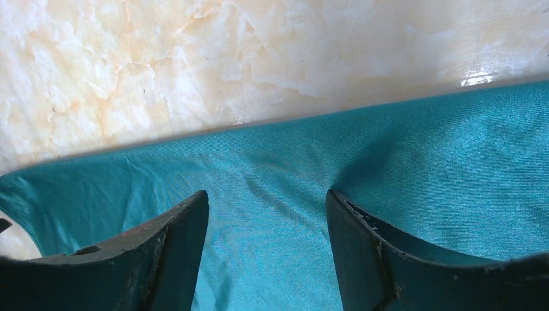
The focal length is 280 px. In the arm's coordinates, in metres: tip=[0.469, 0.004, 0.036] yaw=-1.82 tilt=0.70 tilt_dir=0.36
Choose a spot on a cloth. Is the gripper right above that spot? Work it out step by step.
Cloth: pixel (437, 160)
Spot straight below the gripper: (278, 185)
Error right in the picture ~ 0.076 m
Error up in the picture ~ 0.027 m
Picture right, in the arm's axes = (cos(yaw), sin(yaw)) = (cos(-1.82), sin(-1.82)) = (-0.247, -0.969)
Picture up, in the arm's axes = (-sin(yaw), cos(yaw)) = (0.969, -0.247)
Move = error right * picture right + error up * picture up = 0.076 * (-0.247, -0.969) + 0.027 * (0.969, -0.247) = (0.007, -0.080) m
New position = tip + move = (0.469, 0.004) + (0.007, -0.080) = (0.476, -0.076) m
Distance to move = sqrt(0.007**2 + (-0.080)**2) = 0.080 m
Lined up (within 0.02 m)? 0.080 >= 0.02, so no
